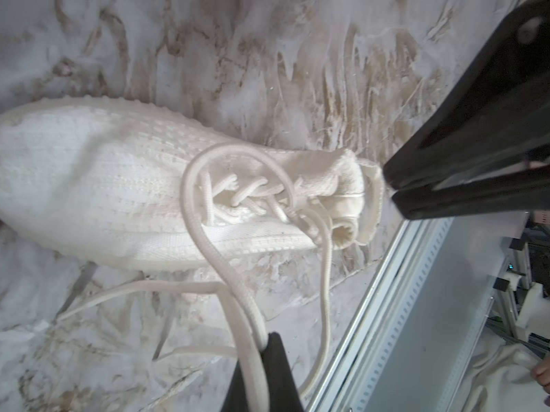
<question>I need to know if pixel 63,168 is closer than 40 mm to the camera.</question>
<answer>no</answer>
<question>I need to know if pixel 444,24 is closer than 500 mm to the camera.</question>
<answer>yes</answer>
<question>I need to know if pixel 370,103 is closer than 100 mm to the camera.</question>
<answer>no</answer>
<question>I need to know if pixel 290,374 is closer than 100 mm to the camera.</question>
<answer>yes</answer>
